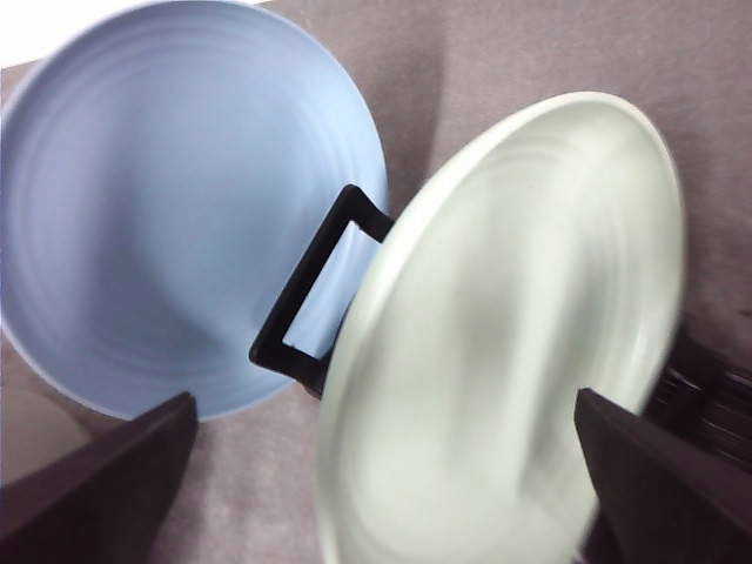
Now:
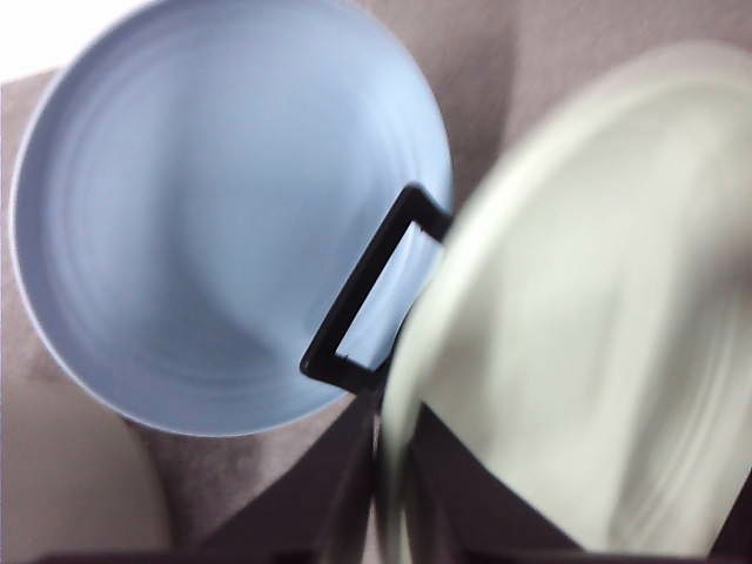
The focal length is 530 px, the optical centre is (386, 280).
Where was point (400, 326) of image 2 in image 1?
[342, 317]
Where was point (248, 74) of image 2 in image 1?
[196, 84]
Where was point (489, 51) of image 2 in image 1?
[420, 66]
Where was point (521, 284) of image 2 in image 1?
[437, 264]
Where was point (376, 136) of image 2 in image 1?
[317, 142]
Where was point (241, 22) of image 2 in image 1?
[190, 37]
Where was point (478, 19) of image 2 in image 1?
[410, 36]
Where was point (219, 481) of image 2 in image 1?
hidden
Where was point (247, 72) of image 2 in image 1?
[195, 82]
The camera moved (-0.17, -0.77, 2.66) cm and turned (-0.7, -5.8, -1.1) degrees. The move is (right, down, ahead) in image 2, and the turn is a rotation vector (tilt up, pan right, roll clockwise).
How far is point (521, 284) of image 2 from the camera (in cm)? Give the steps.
Same point in image 1: (437, 264)
Lens distortion: small
Corrected for the turn = (437, 264) rotated by (0.7, 5.8, 1.1) degrees = (492, 259)
Shift in x = 492 − 521 = -29 px
Pixels from centre = 492 − 386 = 106 px
Depth = (focal length × move right − pixels from centre × move ahead) / shift = (530 × (-0.17) − 106 × 2.66) / (-29) = (-90.1 − 281.96) / (-29) = -372.06 / (-29) = 12.8 cm
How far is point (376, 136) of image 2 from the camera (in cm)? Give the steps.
Same point in image 1: (317, 142)
Lens distortion: small
Corrected for the turn = (317, 142) rotated by (0.7, 5.8, 1.1) degrees = (374, 135)
Shift in x = 374 − 376 = -2 px, too small to triangulate
Estimated depth ≈ 26.3 cm
